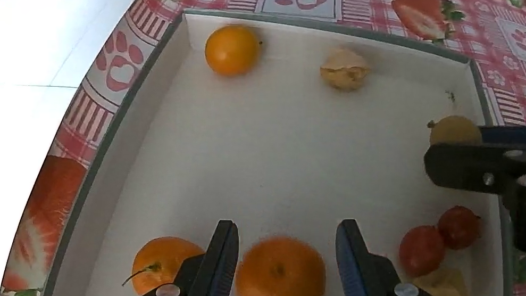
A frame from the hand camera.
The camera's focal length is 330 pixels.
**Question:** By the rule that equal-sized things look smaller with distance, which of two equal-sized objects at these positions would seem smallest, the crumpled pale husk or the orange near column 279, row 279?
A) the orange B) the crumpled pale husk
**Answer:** B

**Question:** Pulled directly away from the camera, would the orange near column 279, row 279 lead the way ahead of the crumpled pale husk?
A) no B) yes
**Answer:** A

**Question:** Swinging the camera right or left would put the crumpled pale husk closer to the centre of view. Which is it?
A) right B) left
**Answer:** A

